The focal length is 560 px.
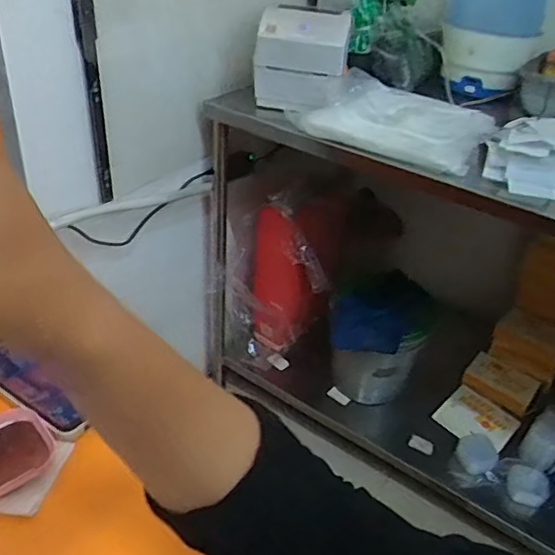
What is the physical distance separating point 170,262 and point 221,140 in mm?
405

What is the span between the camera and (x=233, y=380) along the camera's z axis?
1.645m

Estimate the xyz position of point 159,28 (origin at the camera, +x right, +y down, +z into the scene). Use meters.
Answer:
(-0.222, -0.470, 1.051)

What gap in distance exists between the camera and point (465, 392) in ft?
5.320

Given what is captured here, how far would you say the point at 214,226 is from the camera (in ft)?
4.453

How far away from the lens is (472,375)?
163.6 centimetres

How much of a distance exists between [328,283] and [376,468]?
597mm

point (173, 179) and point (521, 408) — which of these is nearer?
point (173, 179)

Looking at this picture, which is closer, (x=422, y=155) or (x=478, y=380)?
(x=422, y=155)

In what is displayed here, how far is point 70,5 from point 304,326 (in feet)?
3.087

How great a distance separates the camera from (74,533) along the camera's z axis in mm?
363

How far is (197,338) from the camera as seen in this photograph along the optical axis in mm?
1599

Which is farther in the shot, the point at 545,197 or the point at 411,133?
the point at 411,133

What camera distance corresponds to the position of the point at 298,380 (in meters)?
1.589

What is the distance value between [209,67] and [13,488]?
0.917 meters

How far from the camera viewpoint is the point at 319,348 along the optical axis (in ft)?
5.002

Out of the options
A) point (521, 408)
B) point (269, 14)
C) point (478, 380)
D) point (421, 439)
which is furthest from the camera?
point (521, 408)

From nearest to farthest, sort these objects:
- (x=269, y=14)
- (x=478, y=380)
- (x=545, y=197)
(x=545, y=197) → (x=269, y=14) → (x=478, y=380)

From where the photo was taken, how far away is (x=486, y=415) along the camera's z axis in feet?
5.283

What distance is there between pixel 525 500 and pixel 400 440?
33.1 cm

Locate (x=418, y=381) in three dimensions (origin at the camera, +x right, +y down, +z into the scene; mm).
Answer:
(387, 287, 1531)

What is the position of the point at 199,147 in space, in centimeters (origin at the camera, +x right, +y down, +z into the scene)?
(-17.0, -28.2, 121.1)

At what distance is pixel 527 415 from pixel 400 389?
0.631 meters
